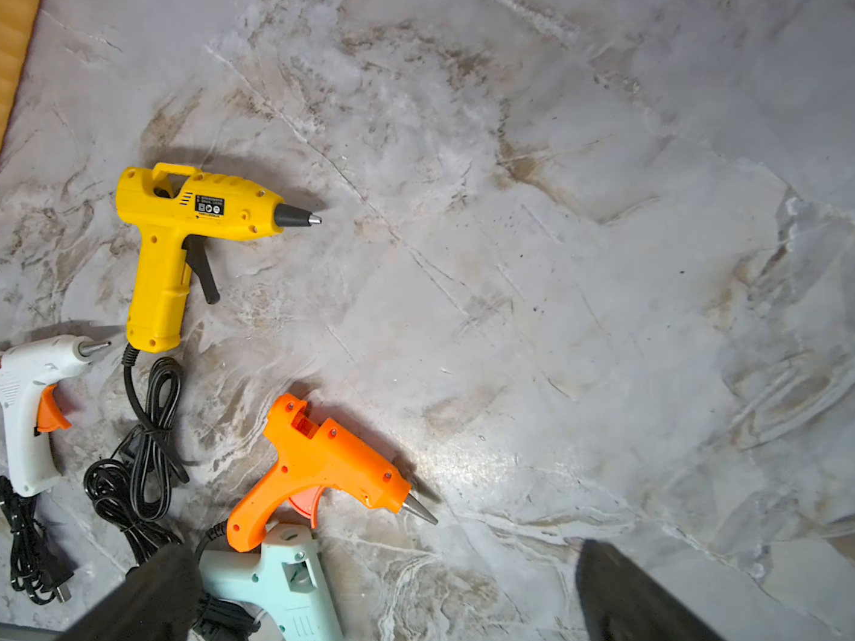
If the white glue gun seen at (17, 374) drifted to the left in the image and the orange gun seen at (323, 457) didn't move, would the two get closer horizontally? no
Which of the image's two halves, left or right, should you print if you want the yellow glue gun seen at (222, 206) in the print? left
Poking the white glue gun seen at (17, 374) so it drifts toward the yellow glue gun seen at (222, 206): left or right side, as the camera sees it? left
With y growing downward, would a filter keeping objects whose y is greater than the y of the yellow glue gun seen at (222, 206) keep the orange gun seen at (323, 457)? yes
Looking from the bottom of the picture upward, is the white glue gun seen at (17, 374) seen later than the yellow glue gun seen at (222, 206)? no
